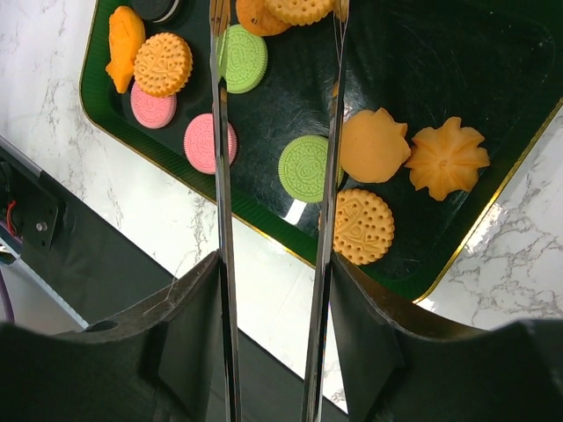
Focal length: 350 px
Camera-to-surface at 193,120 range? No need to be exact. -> 26 centimeters
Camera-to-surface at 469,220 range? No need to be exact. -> 18 centimeters
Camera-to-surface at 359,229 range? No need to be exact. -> 21 centimeters
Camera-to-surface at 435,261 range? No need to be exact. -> 20 centimeters
